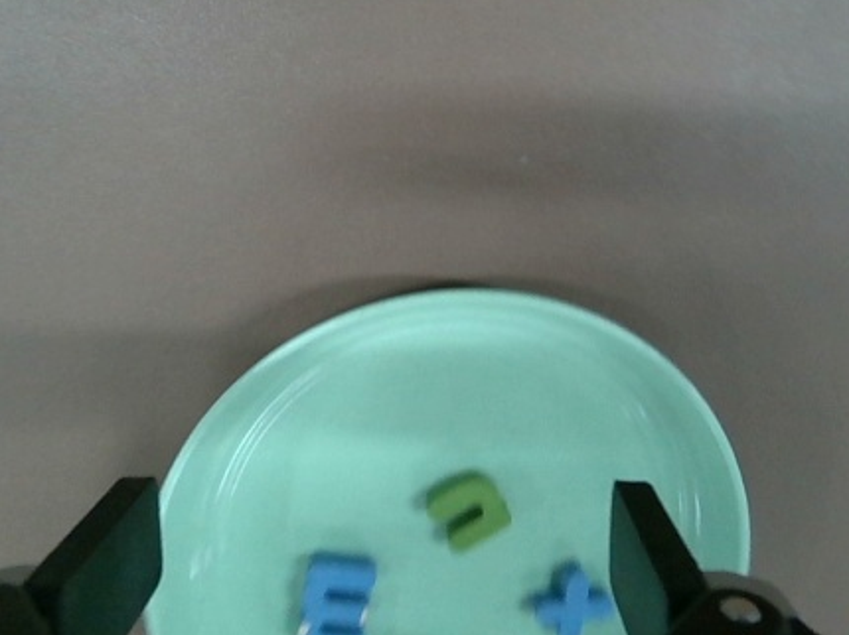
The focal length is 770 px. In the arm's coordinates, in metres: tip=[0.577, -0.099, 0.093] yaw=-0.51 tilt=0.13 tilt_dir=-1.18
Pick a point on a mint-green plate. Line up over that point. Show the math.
Mint-green plate: at (411, 391)
Spot straight below the gripper: (374, 376)
Gap right in the image: about 0.012 m
Gap up in the image: about -0.006 m
Image right, in the arm's axes = (cos(yaw), sin(yaw)) = (cos(-0.51), sin(-0.51)) = (0.873, -0.488)
Image up, in the arm's axes = (-sin(yaw), cos(yaw)) = (0.488, 0.873)
Move = gap right * image right + gap up * image up = 0.012 * (0.873, -0.488) + (-0.006) * (0.488, 0.873) = (0.008, -0.011) m
New position = tip + move = (0.577, -0.099) + (0.008, -0.011) = (0.585, -0.110) m
Distance to move = sqrt(0.008^2 + (-0.011)^2) = 0.014 m
Already lined up (within 0.02 m)? 0.014 < 0.02, so yes
